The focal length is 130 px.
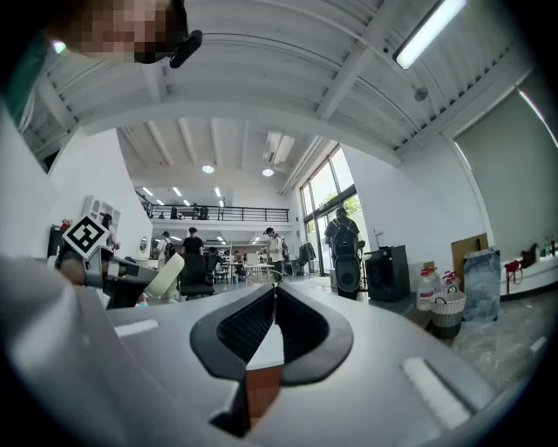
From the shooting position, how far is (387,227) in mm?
2209

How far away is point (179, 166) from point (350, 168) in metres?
6.808

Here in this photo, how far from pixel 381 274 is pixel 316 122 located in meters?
2.374

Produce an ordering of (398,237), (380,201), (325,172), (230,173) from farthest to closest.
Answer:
(230,173)
(325,172)
(380,201)
(398,237)

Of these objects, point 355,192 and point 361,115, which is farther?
point 355,192

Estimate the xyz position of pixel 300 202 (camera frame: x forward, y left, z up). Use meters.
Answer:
(6.214, -1.188, 0.748)

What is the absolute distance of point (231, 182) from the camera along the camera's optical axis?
5.823m

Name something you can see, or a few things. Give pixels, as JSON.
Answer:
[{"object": "dish", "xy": [164, 274]}]

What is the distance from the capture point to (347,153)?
3.213 m

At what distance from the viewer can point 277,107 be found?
113.6 cm

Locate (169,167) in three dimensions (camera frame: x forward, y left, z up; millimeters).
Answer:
(4922, 4909, 2382)

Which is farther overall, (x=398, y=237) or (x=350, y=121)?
(x=398, y=237)

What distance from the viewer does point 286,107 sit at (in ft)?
3.780

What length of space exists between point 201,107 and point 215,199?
582.6cm

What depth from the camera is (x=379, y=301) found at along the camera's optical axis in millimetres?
1519

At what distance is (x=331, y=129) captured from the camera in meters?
1.392

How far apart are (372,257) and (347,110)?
7.432ft

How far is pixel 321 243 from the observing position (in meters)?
4.846
